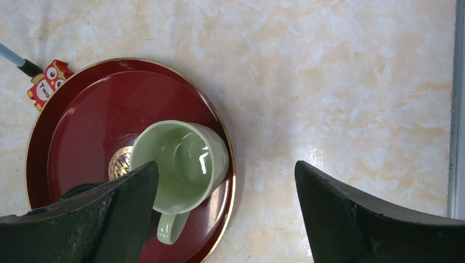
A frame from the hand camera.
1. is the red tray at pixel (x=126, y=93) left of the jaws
Yes.
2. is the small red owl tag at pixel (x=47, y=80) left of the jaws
Yes.
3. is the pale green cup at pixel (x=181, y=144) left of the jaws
Yes.
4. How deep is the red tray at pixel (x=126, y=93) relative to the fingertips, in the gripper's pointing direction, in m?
0.17 meters.
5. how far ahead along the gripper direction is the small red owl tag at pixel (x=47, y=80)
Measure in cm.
19 centimeters.
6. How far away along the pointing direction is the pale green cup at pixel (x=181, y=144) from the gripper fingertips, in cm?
10 centimeters.
